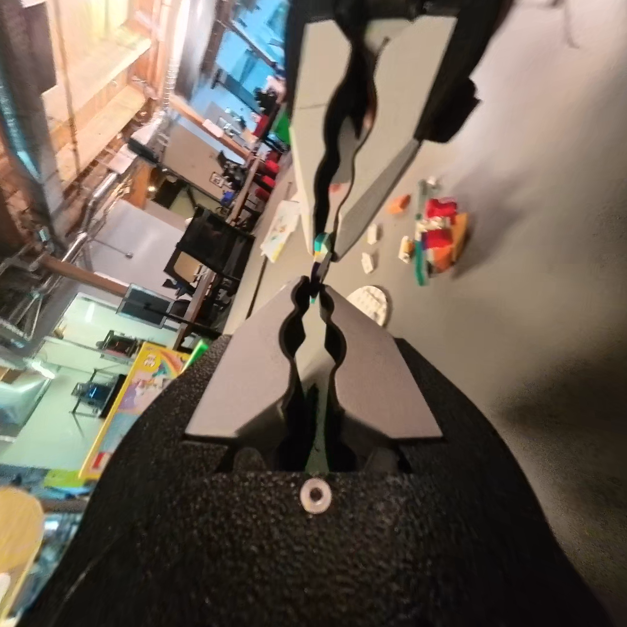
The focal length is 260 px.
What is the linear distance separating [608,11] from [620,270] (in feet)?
0.575

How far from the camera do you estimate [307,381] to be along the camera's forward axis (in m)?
0.256

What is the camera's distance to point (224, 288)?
230.8 cm

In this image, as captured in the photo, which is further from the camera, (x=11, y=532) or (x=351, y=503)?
(x=11, y=532)

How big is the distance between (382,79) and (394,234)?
5.32 inches

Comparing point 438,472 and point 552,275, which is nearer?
point 438,472

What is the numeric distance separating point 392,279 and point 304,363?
123mm

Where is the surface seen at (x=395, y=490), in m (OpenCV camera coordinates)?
(0.016, 0.034, 0.051)

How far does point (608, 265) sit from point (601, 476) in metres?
0.082

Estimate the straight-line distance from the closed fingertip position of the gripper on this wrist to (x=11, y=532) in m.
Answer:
0.372

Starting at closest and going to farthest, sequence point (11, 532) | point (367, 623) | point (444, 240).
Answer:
point (367, 623) → point (444, 240) → point (11, 532)

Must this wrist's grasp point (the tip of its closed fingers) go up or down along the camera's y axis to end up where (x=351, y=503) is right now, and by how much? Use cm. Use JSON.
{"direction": "down", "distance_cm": 5.0}

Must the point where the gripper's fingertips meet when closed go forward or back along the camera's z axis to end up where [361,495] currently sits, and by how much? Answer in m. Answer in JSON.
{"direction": "back", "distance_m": 0.102}

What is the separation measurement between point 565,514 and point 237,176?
3889 mm

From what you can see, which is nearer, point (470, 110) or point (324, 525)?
point (324, 525)

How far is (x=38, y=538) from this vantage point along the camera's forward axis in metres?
0.252

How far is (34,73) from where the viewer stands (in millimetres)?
2290

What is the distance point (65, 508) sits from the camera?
48.6 cm

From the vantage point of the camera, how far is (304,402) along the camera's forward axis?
0.242 meters

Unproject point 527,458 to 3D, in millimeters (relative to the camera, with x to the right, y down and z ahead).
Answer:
(86, 58, 105)

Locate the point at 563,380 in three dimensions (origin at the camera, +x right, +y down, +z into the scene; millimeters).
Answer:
(101, 27, 106)

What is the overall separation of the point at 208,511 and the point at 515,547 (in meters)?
0.055

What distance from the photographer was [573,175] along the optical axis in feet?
0.440

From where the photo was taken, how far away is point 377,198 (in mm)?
125

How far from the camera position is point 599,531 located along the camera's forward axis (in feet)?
0.276

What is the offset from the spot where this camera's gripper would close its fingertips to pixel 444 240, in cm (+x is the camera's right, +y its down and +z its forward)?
(7.7, -2.8, 0.2)

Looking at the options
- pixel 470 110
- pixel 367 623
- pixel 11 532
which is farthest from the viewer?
pixel 11 532
